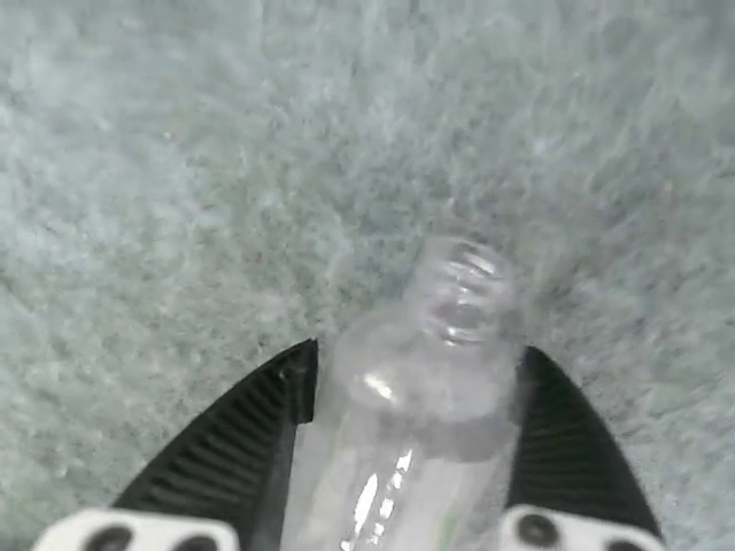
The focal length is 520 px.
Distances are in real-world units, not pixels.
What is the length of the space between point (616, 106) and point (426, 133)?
4.0 cm

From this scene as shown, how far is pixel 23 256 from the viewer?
132 millimetres

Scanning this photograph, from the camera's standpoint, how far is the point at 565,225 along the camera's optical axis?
0.121 m

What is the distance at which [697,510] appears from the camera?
0.512ft

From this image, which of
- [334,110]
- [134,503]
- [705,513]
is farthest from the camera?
[705,513]

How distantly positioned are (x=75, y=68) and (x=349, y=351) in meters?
0.088

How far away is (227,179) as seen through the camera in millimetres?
121

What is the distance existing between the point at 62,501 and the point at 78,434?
1.20 inches

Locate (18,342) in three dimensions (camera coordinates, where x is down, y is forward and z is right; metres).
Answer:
(0.018, 0.143, -0.099)

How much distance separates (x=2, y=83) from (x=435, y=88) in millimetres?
96

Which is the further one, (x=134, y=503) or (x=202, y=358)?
(x=202, y=358)

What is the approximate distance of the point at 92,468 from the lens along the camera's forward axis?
16.0cm

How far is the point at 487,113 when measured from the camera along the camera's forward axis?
112 millimetres

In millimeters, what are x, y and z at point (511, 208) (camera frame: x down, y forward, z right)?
(-16, 120, 31)

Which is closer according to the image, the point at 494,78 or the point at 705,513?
the point at 494,78

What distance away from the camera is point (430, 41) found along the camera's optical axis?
0.107 m

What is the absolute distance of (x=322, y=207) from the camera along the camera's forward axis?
0.401 feet

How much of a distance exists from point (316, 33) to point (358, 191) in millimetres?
34

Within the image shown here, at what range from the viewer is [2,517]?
0.562 feet

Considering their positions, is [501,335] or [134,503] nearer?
[134,503]

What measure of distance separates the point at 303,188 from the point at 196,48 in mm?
36

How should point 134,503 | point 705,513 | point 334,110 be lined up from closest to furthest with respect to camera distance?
point 134,503, point 334,110, point 705,513

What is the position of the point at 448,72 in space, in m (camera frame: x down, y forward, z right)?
(-0.043, 0.109, 0.015)
